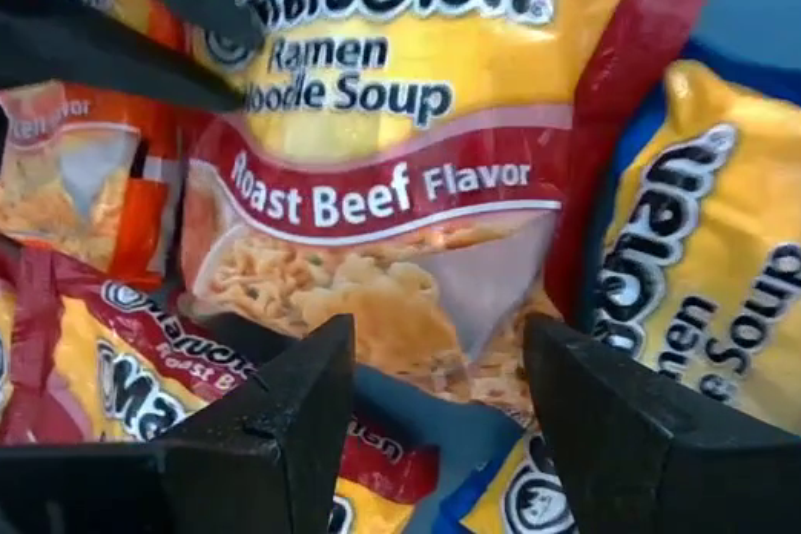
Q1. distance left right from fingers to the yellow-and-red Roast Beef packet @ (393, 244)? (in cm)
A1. 1.3 cm to the left

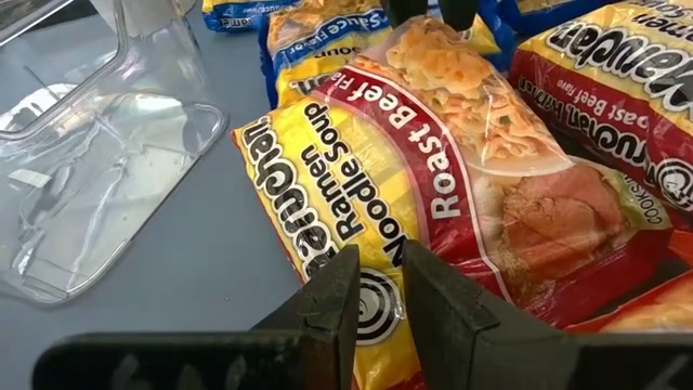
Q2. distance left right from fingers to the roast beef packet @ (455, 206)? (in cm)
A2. 2.2 cm to the right

